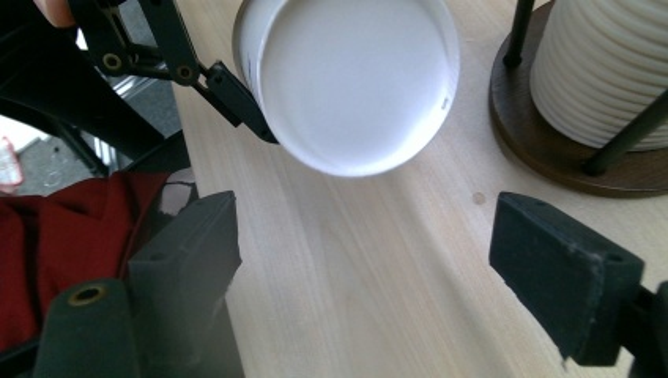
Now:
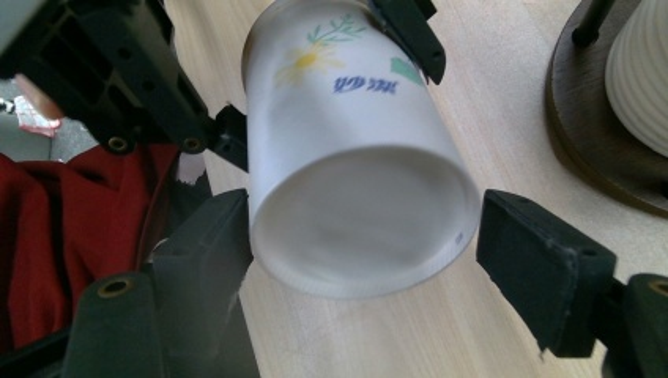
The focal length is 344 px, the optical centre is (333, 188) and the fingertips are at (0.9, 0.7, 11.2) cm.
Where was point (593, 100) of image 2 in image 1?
[524, 106]
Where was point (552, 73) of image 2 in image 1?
[491, 87]
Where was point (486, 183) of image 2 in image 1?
[449, 179]
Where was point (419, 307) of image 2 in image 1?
[399, 292]
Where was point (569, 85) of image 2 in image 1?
[505, 95]
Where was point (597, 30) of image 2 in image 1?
[520, 55]
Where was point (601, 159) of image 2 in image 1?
[535, 149]
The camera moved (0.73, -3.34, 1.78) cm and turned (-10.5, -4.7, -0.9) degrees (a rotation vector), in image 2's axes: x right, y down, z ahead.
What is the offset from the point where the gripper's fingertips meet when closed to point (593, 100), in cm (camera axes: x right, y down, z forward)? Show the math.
Same point in image 1: (524, 106)
Lens distortion: small
Without the rotation = (524, 106) rotated by (10.5, 4.7, 0.9) degrees = (579, 33)
Shift in y = 33 - 100 = -67 px
Pixels from centre = 33 - 188 = -155 px
Depth = (focal length * move down - pixels from centre * move ahead) / shift = (344 * (-3.34) - (-155) * 1.78) / (-67) = (-1148.96 - (-275.9)) / (-67) = -873.06 / (-67) = 13.0 cm
Right of the camera = (x - centre x) * depth / focal length = (593 - 333) * 13.0 / 344 = 9.8 cm
Down from the camera = (y - centre y) * depth / focal length = (100 - 188) * 13.0 / 344 = -3.3 cm
Offset = (right, down, depth) - fingertips = (9.8, -3.3, 13.0) - (0.9, 0.7, 11.2) = (8.9, -4.0, 1.8) cm
Between the fingers? no
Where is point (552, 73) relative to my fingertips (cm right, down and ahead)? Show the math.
Same point in image 1: (491, 87)
Lens distortion: small
Without the rotation = (491, 87) rotated by (10.5, 4.7, 0.9) degrees = (543, 10)
Shift in y = 10 - 73 = -63 px
Pixels from centre = 10 - 188 = -178 px
Depth = (focal length * move down - pixels from centre * move ahead) / shift = (344 * (-3.34) - (-178) * 1.78) / (-63) = (-1148.96 - (-316.84)) / (-63) = -832.12 / (-63) = 13.2 cm
Right of the camera = (x - centre x) * depth / focal length = (552 - 333) * 13.2 / 344 = 8.4 cm
Down from the camera = (y - centre y) * depth / focal length = (73 - 188) * 13.2 / 344 = -4.4 cm
Offset = (right, down, depth) - fingertips = (8.4, -4.4, 13.2) - (0.9, 0.7, 11.2) = (7.5, -5.1, 2.0) cm
Between the fingers? no
